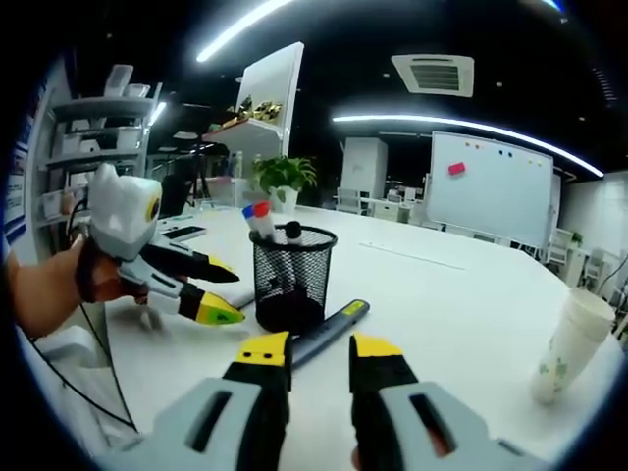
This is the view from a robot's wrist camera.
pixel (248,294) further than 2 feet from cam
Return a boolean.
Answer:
false
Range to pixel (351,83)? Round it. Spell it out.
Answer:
nine feet
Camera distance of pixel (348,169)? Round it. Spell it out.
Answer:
nineteen feet
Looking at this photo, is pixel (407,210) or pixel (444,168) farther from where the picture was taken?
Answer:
pixel (407,210)
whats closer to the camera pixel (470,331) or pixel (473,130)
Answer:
pixel (470,331)
